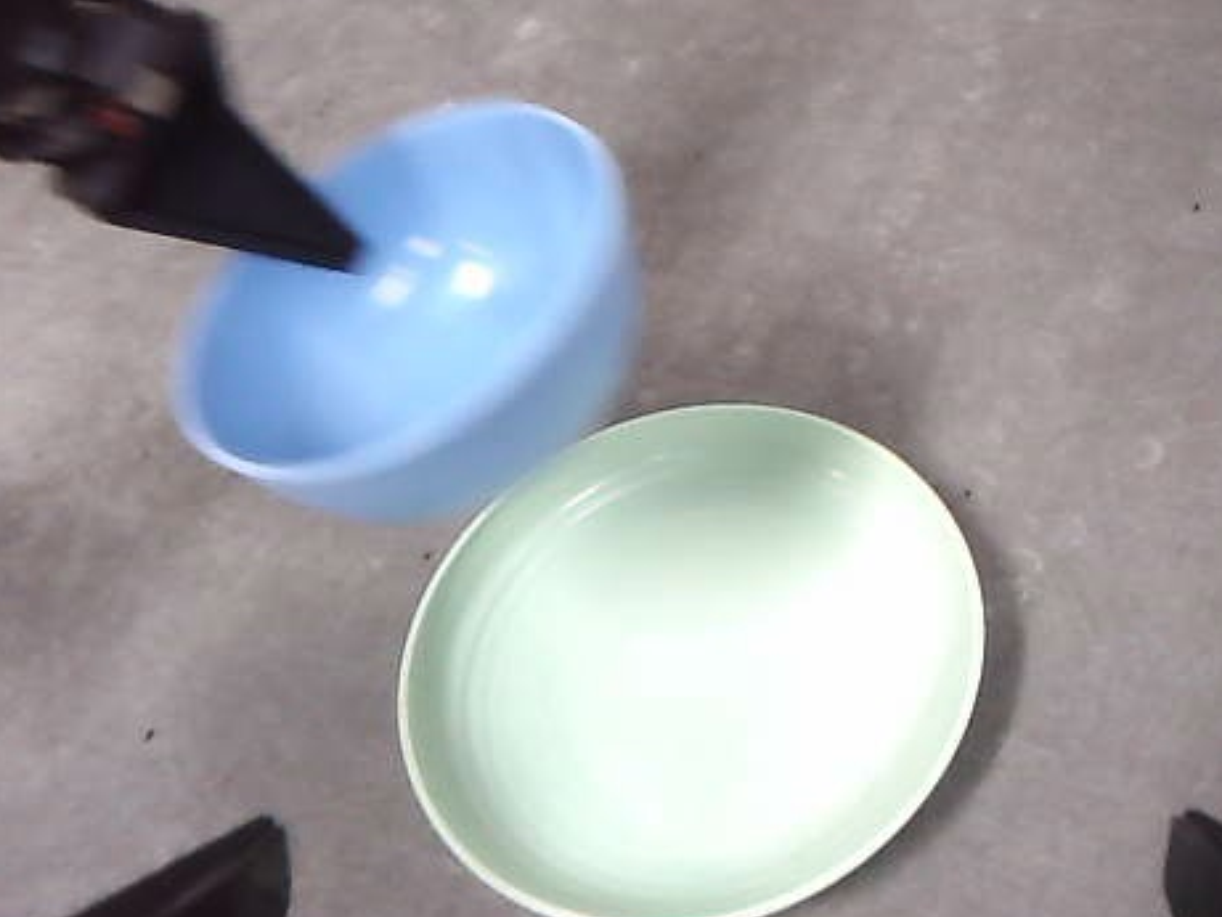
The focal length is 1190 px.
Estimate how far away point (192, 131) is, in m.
0.325
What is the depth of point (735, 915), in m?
0.348
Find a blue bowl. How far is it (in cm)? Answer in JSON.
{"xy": [390, 390], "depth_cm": 37.4}
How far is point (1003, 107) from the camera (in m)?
0.541
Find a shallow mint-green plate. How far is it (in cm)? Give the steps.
Location: (690, 674)
Edges: (452, 846), (935, 496)
Apparent size = √((935 - 452)² + (846 - 496)²) = 596 px
True size ≈ 19.5 cm
Distance from the camera = focal length · true size / apparent size = 1190 · 19.5 / 596 = 38.9 cm
